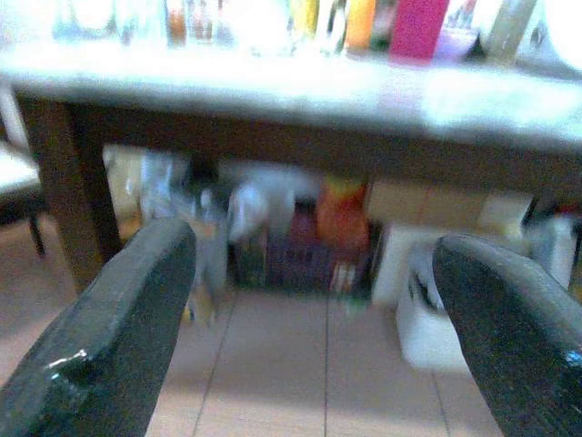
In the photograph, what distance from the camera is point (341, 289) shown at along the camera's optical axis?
3.669ft

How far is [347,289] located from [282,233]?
27.1 cm

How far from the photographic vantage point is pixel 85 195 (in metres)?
0.51

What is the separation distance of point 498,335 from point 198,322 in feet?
3.32

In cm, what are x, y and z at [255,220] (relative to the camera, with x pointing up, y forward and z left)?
(-1.0, 103.7, 11.3)

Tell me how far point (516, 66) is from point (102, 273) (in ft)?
2.98

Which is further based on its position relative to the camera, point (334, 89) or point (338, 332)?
point (338, 332)

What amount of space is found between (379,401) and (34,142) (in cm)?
85.3

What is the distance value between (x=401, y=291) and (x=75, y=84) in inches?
35.96

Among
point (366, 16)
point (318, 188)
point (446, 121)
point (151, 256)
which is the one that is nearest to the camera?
point (151, 256)

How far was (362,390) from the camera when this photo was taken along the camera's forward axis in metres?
0.89

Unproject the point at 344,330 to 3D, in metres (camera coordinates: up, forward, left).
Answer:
(-0.313, 1.025, -0.136)

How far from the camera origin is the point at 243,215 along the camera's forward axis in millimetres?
1014

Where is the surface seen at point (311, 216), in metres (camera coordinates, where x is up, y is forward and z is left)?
(0.003, 1.087, -0.047)

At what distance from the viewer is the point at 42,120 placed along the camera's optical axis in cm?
44.5

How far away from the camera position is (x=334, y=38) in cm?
79.3

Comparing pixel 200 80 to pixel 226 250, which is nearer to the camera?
pixel 200 80

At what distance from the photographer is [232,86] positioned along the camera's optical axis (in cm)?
37.9

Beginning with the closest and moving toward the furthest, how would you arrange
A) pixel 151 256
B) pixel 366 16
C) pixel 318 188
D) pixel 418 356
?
pixel 151 256
pixel 366 16
pixel 418 356
pixel 318 188

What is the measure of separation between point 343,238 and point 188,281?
959 mm

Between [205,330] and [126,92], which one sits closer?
[126,92]

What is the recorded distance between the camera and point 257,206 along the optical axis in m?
1.04

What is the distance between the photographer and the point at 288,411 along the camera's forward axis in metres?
0.83
